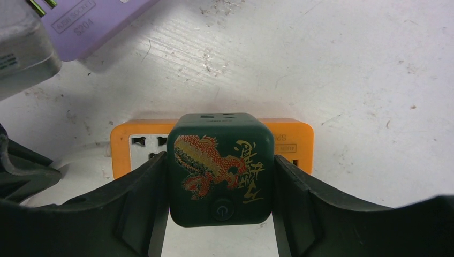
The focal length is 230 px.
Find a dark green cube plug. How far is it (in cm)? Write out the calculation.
Pixel: (220, 168)
Endpoints: (168, 170), (273, 169)
Size in pixels = √((273 - 168)² + (170 - 169)²) = 105 px
True size ≈ 5.3 cm
Depth = focal length · true size / size in pixels = 230 · 5.3 / 105 = 11.6 cm
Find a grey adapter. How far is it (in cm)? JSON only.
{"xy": [21, 48], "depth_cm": 7.2}
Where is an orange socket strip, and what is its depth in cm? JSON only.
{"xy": [292, 136], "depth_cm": 17.9}
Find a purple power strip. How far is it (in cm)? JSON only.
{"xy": [90, 27], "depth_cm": 15.9}
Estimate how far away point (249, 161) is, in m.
0.115
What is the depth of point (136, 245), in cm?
8.4
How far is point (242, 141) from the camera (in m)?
0.114
